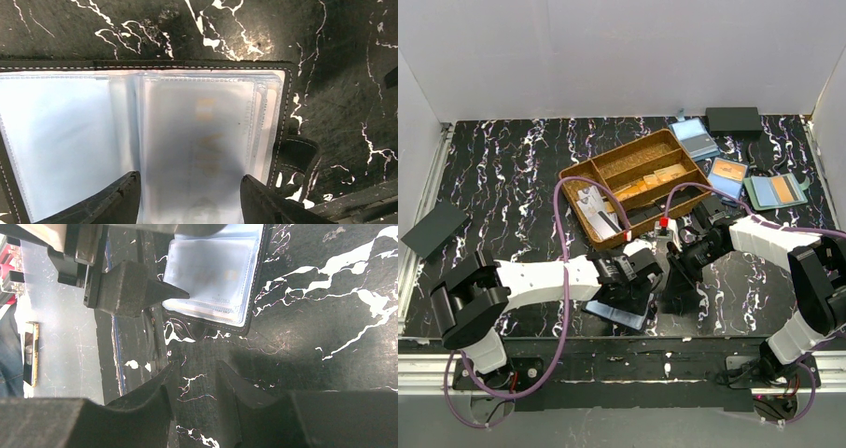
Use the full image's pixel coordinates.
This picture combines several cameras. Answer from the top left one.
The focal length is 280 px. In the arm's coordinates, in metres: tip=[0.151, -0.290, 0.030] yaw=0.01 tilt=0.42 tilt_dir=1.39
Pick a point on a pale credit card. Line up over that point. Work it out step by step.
Pale credit card: at (196, 144)
Going straight down, the gripper lands at: (188, 175)
Error right in the image ≈ 0.003 m
Error up in the image ≈ 0.020 m
Image right, in the arm's axes = (cos(yaw), sin(yaw)) = (cos(0.01), sin(0.01)) = (1.000, 0.010)
Image up, in the arm's axes = (-sin(yaw), cos(yaw)) = (-0.010, 1.000)
Move = error right × image right + error up × image up = 0.003 × (1.000, 0.010) + 0.020 × (-0.010, 1.000) = (0.003, 0.020) m
Goal = tip + move = (0.151, -0.290) + (0.003, 0.020) = (0.154, -0.270) m
Length of the move = √(0.003² + 0.020²) = 0.02022 m
Already lined up (within 0.02 m)? 0.02022 ≥ 0.02, so no
